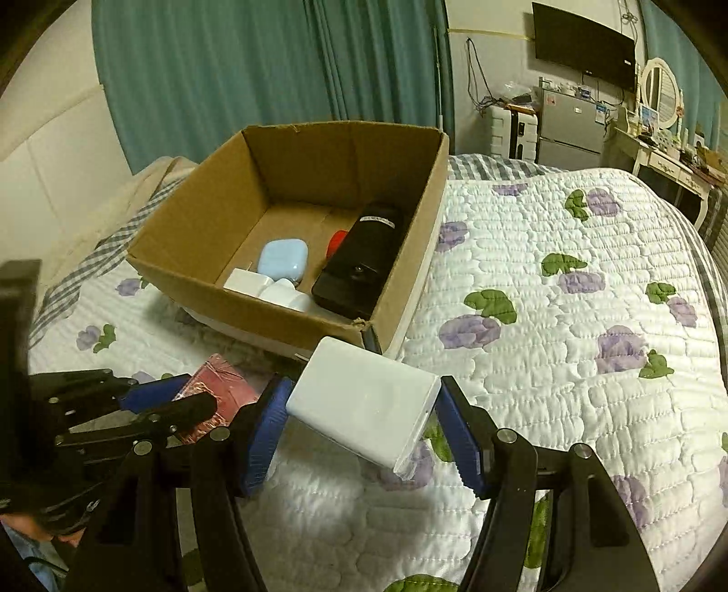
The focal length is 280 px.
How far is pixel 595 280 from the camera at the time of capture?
182mm

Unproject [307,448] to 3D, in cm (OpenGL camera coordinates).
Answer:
(-3.8, -9.6, -17.0)

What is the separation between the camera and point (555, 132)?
102.1 cm

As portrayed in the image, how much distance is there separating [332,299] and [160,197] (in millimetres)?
605

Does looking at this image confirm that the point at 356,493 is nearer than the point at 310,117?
Yes

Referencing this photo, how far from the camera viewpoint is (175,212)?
0.206 meters

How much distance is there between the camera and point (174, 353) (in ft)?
0.757

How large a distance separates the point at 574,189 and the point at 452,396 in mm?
304

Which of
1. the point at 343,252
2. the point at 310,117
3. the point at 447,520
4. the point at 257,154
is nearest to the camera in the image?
the point at 447,520

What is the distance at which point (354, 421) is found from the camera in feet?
0.318

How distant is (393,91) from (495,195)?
6.243 feet

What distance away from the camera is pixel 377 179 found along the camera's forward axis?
0.833 feet

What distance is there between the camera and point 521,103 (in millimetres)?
1021

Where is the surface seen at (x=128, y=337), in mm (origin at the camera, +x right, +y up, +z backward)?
(-266, -36, -234)

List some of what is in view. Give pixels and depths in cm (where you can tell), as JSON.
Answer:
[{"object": "grey-checked sheet", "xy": [87, 273]}, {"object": "white box", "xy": [364, 401], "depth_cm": 10.1}, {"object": "open cardboard box", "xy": [282, 319], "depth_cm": 12.9}, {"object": "bed", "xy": [569, 319], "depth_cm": 16.4}]

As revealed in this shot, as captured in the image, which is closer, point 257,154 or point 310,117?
point 257,154

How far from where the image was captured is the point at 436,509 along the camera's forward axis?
121 millimetres

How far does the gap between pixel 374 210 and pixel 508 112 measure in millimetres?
1426
